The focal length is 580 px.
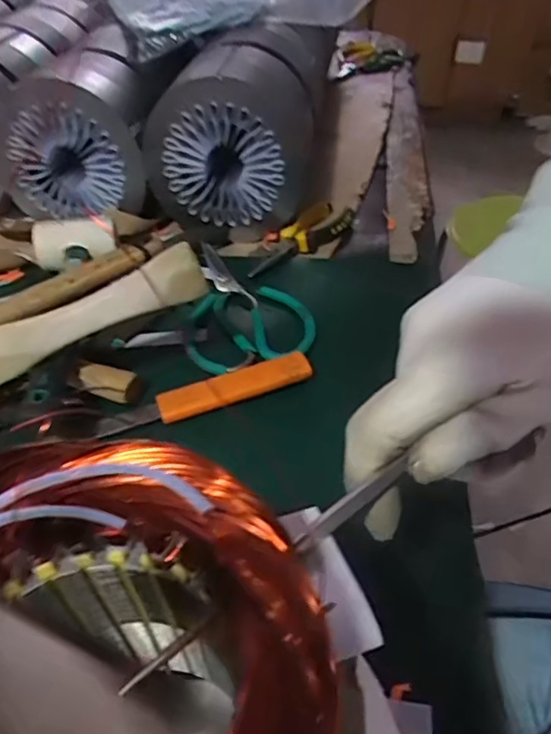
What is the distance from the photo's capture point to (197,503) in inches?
6.00

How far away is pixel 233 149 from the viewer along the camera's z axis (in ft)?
1.893

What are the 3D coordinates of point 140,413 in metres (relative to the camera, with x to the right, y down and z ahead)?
(-0.102, 0.036, 0.437)

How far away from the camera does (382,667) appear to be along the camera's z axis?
0.493m

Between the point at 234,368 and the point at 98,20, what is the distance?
669mm

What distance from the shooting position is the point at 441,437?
0.656 feet

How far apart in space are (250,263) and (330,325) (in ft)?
0.485

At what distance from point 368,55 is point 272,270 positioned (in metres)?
0.817

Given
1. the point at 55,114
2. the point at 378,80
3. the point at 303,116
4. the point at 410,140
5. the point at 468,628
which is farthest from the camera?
the point at 378,80

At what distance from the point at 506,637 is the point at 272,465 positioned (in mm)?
266

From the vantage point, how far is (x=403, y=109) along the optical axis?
0.924 m

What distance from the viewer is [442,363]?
196mm

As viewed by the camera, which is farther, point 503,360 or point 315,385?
point 315,385

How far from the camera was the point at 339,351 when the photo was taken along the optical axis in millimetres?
461

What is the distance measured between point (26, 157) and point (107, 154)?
0.085m

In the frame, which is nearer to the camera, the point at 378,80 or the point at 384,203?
the point at 384,203

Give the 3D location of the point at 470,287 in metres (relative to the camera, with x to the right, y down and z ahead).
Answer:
(0.072, -0.029, 0.217)

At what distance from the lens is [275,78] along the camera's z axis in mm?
622

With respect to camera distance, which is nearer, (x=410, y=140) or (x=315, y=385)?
(x=315, y=385)

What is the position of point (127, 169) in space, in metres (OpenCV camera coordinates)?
(-0.149, -0.198, 0.602)

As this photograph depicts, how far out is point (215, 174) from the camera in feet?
1.959

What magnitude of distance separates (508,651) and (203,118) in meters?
0.553

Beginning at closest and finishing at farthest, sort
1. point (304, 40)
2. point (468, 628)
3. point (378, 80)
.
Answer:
1. point (468, 628)
2. point (304, 40)
3. point (378, 80)
